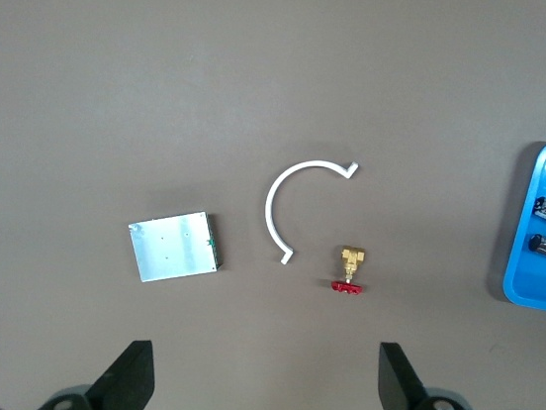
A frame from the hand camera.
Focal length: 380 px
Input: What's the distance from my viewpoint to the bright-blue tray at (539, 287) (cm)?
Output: About 60.1 centimetres
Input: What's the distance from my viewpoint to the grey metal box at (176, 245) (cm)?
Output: About 62.3 centimetres
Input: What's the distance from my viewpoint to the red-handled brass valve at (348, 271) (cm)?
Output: About 60.7 centimetres
